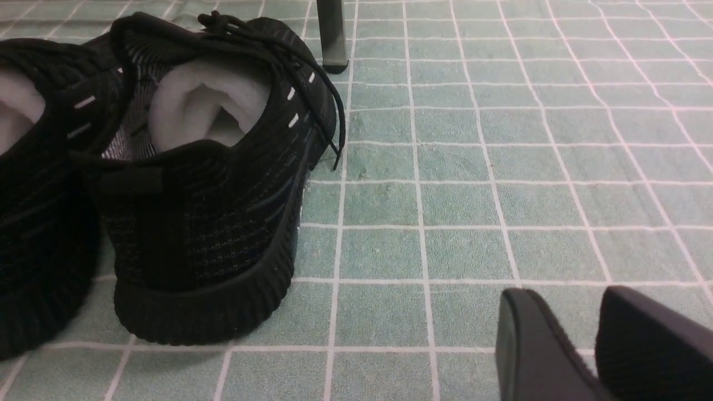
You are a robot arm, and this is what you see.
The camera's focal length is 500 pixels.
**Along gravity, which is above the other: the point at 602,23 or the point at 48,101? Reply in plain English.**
The point at 48,101 is higher.

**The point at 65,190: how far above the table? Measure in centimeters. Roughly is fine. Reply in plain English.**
Its height is 5 cm.

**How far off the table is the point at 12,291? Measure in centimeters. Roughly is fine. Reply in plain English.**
It's 3 cm up.

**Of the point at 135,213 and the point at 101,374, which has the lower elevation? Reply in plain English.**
It's the point at 101,374.

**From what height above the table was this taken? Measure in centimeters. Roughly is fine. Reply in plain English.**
It's 22 cm up.

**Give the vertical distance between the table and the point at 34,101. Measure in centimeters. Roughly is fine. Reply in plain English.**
Its height is 8 cm.

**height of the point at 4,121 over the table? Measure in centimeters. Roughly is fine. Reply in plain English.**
Its height is 6 cm.

